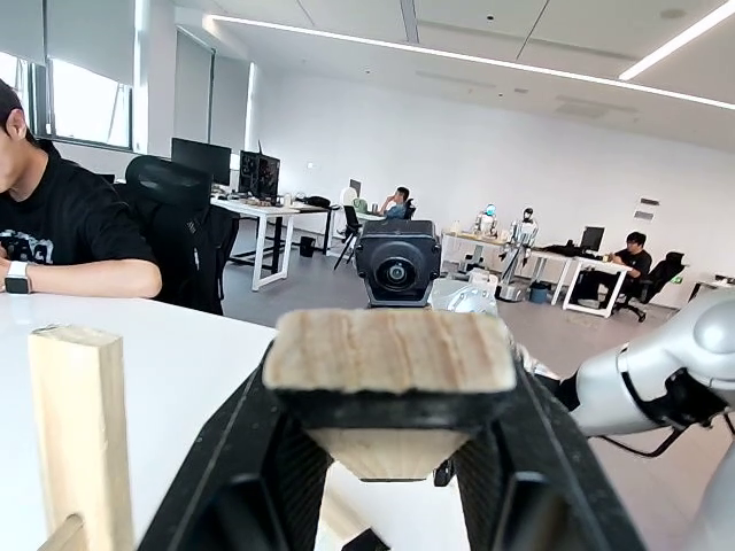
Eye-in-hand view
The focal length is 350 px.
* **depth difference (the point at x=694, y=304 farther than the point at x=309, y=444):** 20.9 cm
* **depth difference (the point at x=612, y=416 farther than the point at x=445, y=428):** 24.4 cm
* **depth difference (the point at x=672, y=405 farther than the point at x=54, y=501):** 9.4 cm
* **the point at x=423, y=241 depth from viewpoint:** 18.4 cm
